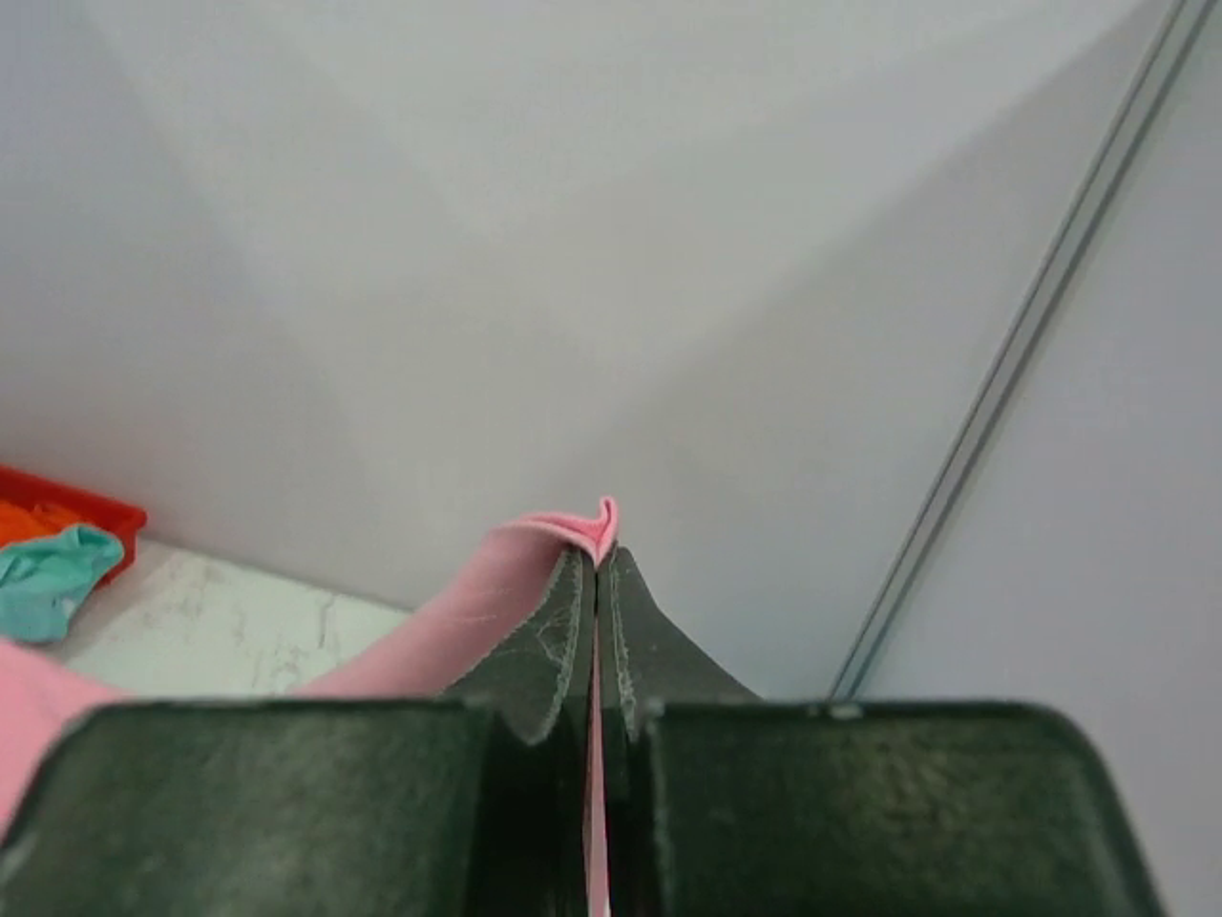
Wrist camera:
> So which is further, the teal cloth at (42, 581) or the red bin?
The red bin.
